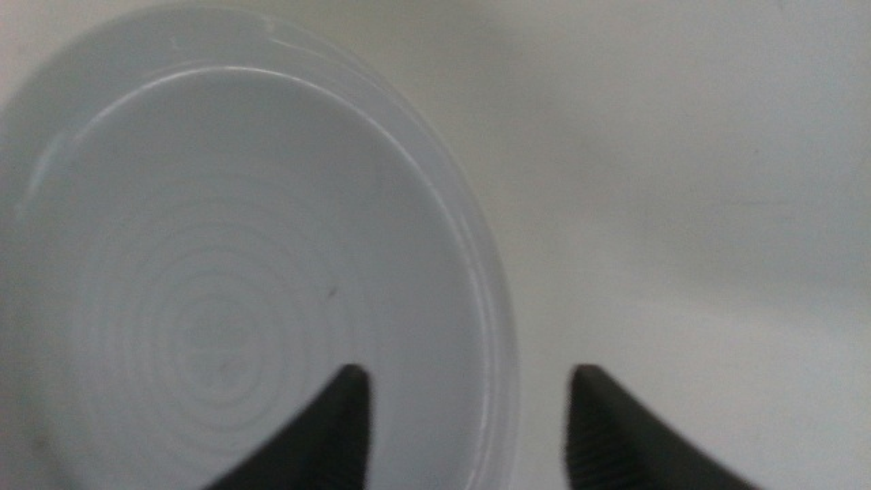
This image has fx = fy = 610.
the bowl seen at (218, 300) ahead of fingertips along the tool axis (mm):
69
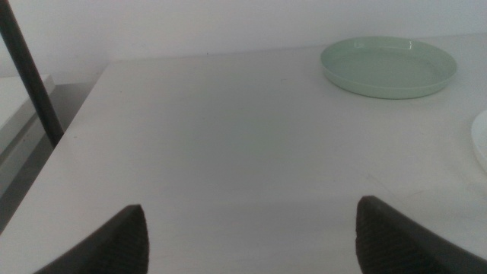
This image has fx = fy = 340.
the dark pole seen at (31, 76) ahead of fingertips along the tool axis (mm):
271
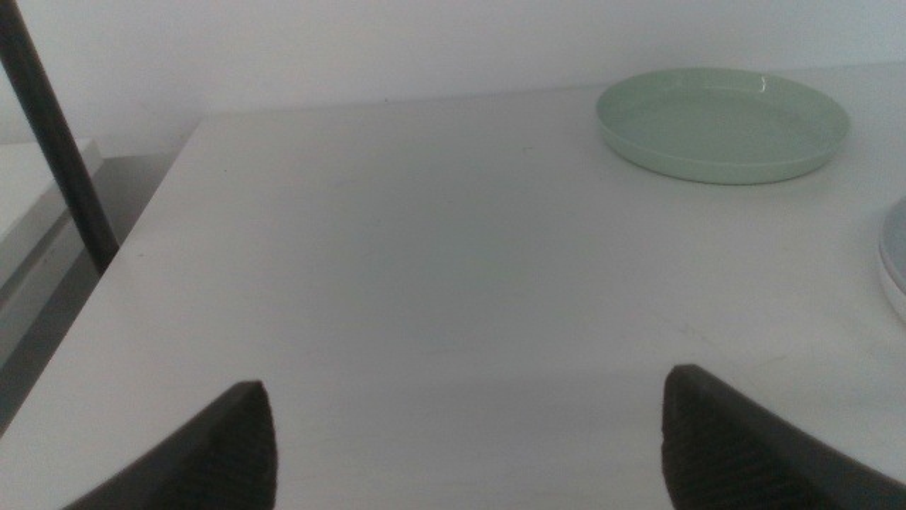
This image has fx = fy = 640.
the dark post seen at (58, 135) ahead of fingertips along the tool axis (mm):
271
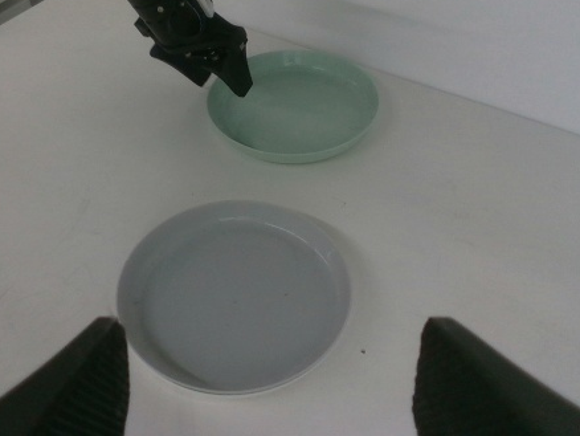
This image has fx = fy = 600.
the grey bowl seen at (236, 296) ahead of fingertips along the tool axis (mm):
329
